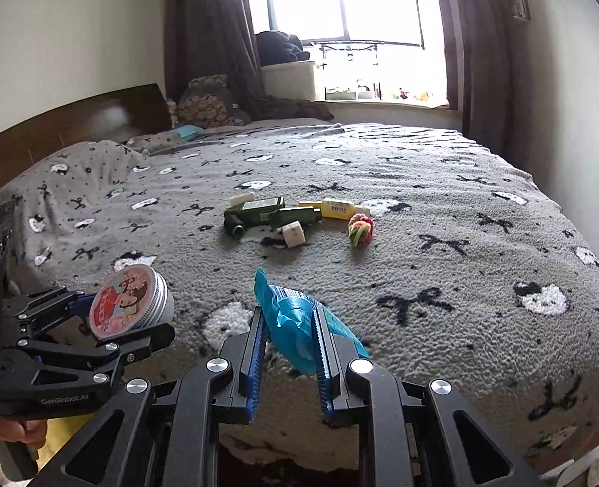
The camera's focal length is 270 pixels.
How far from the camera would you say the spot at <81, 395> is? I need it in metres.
0.077

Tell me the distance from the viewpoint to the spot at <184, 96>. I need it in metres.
1.637

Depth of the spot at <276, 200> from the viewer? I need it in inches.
18.0

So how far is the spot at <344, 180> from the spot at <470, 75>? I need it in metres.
1.513

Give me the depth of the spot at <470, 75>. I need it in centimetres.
118.8

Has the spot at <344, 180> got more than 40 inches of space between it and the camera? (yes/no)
no

